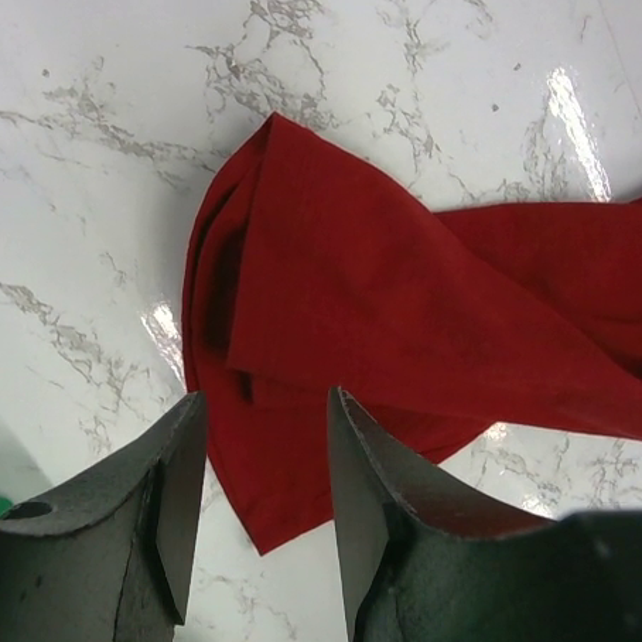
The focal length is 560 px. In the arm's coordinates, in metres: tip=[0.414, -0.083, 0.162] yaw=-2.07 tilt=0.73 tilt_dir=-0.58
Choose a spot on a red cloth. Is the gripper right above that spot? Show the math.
Red cloth: at (556, 316)
Spot straight below the gripper: (250, 337)
Error right in the picture ≈ 0.140 m
Error up in the picture ≈ 0.010 m
Picture right, in the arm's axes = (cos(yaw), sin(yaw)) = (cos(-2.07), sin(-2.07)) = (-0.479, -0.878)
Picture up, in the arm's axes = (-sin(yaw), cos(yaw)) = (0.878, -0.479)
Move = error right × picture right + error up × picture up = 0.140 × (-0.479, -0.878) + 0.010 × (0.878, -0.479) = (-0.058, -0.128) m
New position = tip + move = (0.414, -0.083) + (-0.058, -0.128) = (0.356, -0.211) m
Length of the move = √((-0.058)² + (-0.128)²) = 0.141 m
Lined up (within 0.02 m)? 0.141 ≥ 0.02, so no
